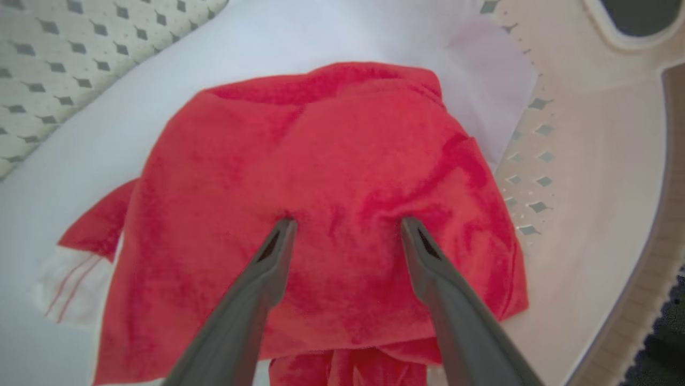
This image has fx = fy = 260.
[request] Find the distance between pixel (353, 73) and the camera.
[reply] 5.1 inches
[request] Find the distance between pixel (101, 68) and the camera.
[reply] 5.1 inches
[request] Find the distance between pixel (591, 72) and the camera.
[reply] 3.8 inches
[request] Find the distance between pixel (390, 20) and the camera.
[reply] 5.3 inches
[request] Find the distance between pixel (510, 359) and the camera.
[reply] 2.1 inches
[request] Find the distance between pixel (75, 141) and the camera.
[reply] 4.9 inches
